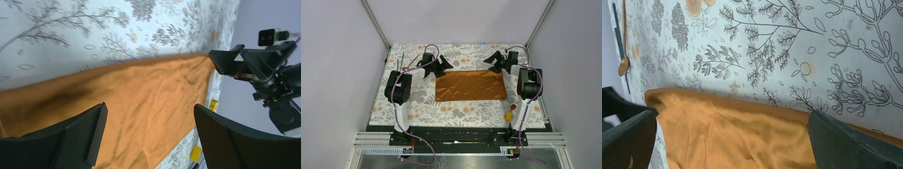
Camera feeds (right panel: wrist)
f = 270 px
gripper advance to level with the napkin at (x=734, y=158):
1.4 inches.
